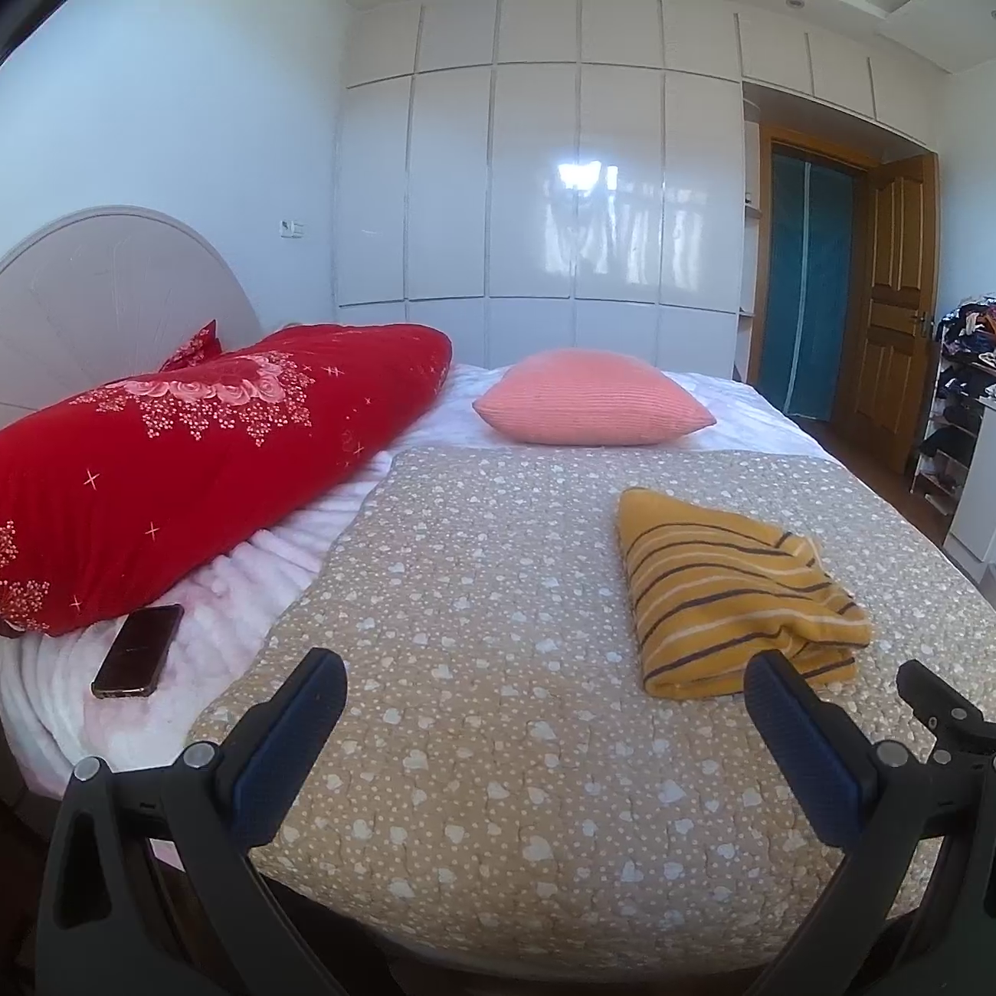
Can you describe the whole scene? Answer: A bed with a rounded headboard is covered with pale bedding and a patterned layer, with a large red floral bundle along the headboard side and a pink pillow toward the far side. A folded yellow striped cloth and a dark phone also lie on the bed. Behind it are glossy white wardrobe doors and an open wooden door, with a cluttered rack at the right.
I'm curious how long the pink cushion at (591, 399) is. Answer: 38.3cm
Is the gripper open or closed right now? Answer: The gripper is open.
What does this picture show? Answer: It shows a bedroom with a bed that has bedding, pillows, a folded striped cloth and a phone on it, seen from behind gripper fingers.
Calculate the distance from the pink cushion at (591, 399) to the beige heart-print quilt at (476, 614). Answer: 48.0cm
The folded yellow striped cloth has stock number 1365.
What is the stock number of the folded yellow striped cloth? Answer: Its stock number is 1365.
